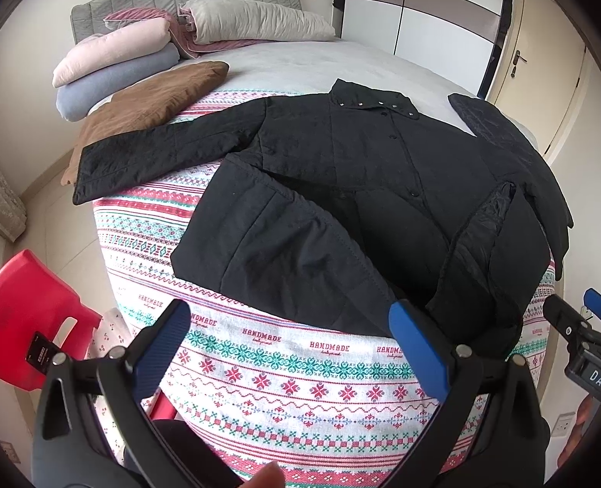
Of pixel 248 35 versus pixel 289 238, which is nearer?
pixel 289 238

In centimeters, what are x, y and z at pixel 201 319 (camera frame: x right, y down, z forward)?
(-10.4, 8.2, 22.9)

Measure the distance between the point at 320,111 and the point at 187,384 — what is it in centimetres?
51.6

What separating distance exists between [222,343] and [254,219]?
0.129 meters

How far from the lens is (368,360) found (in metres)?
0.212

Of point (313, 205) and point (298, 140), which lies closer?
point (313, 205)

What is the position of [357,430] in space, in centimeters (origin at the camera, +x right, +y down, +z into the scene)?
(5.6, 17.7, 16.9)

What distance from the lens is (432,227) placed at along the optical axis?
30.0cm

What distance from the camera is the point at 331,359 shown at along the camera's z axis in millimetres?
214

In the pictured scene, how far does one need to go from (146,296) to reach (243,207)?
0.546 feet

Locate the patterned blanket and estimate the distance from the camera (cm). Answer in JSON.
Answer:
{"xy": [298, 378], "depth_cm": 20.3}

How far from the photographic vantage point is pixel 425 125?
0.469 m

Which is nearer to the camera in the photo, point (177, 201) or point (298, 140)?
point (177, 201)

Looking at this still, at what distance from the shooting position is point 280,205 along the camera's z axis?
202mm

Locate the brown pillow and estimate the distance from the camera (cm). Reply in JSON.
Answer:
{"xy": [151, 100], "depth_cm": 45.3}

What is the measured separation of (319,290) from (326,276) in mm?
16

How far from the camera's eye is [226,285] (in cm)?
21.5

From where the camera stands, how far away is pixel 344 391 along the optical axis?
0.195 m

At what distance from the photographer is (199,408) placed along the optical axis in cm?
17.9
